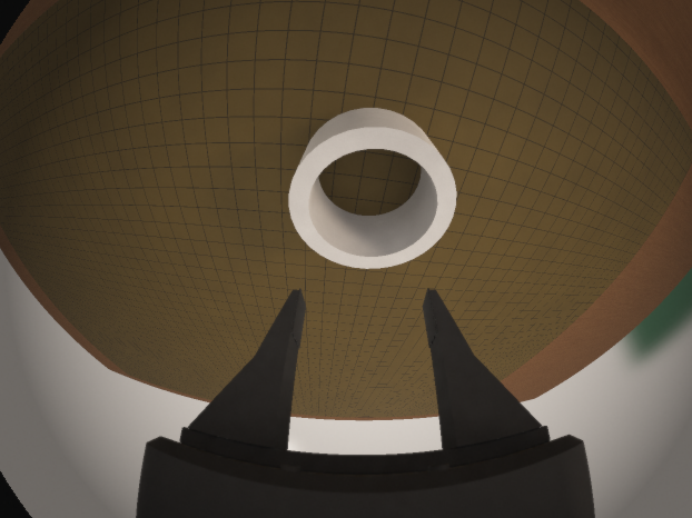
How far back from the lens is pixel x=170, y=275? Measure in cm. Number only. 27.2
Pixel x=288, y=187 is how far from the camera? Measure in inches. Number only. 7.6
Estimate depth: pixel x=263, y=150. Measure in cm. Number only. 17.2
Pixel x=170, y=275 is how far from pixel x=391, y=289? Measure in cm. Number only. 26.2
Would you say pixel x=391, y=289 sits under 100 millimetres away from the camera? No.
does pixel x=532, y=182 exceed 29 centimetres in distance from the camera No.
